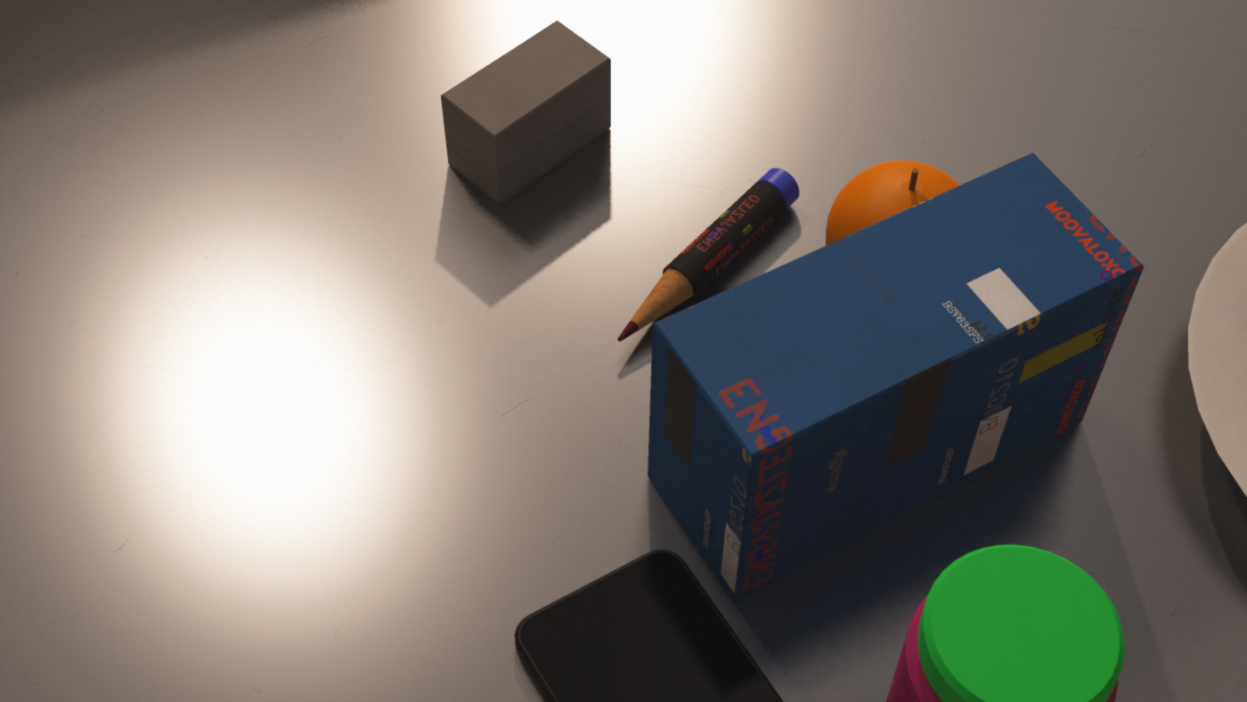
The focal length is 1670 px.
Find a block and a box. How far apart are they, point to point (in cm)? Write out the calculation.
Block: at (527, 110), depth ~ 68.8 cm
Box: at (882, 370), depth ~ 54.4 cm
Offset in the image plane ~ 16.2 cm
Depth offset = 68.8 - 54.4 = 14.4 cm
Straight-line distance = sqrt(offset in the image plane**2 + depth offset**2) = sqrt(16.2**2 + 14.4**2) = 21.7 cm
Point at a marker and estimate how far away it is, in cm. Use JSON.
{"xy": [717, 247], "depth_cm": 67.9}
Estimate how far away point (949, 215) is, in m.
0.584
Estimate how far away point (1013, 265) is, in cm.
57.0
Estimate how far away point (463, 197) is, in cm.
71.6
